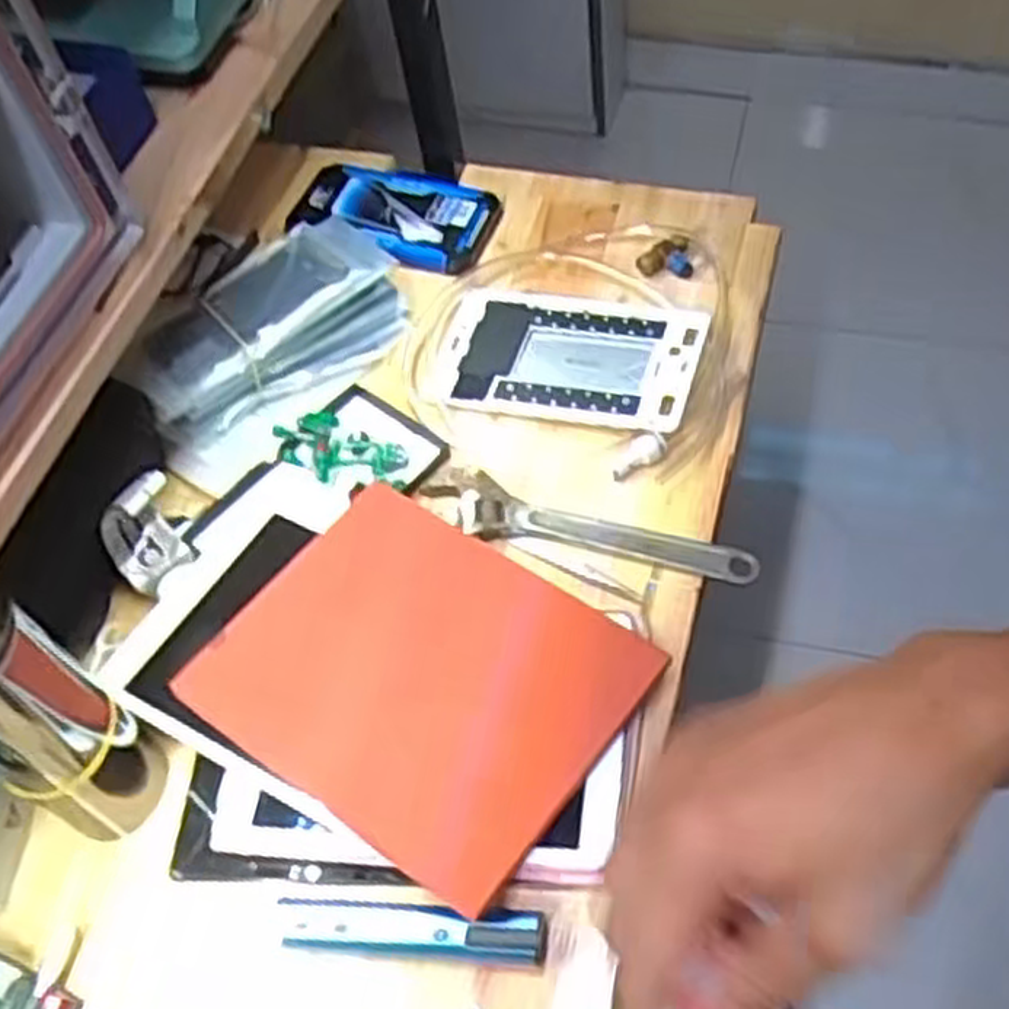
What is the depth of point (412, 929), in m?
0.604
